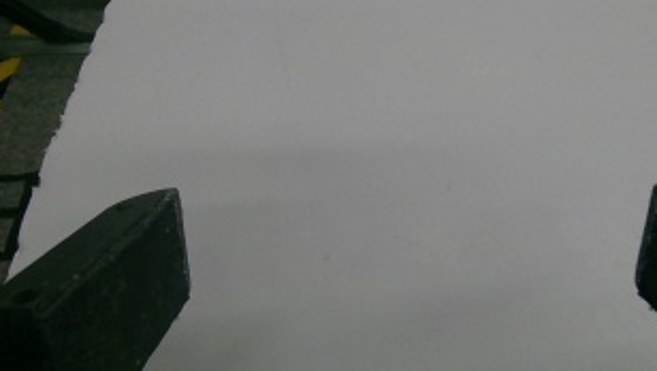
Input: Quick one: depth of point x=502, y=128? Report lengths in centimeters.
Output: approx. 22.5 centimeters
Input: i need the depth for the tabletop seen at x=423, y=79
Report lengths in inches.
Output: approx. 9.6 inches
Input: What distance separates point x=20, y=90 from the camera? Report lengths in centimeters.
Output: approx. 119.9 centimeters
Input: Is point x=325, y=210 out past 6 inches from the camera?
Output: yes
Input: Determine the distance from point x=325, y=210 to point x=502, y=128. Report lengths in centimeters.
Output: approx. 10.1 centimeters
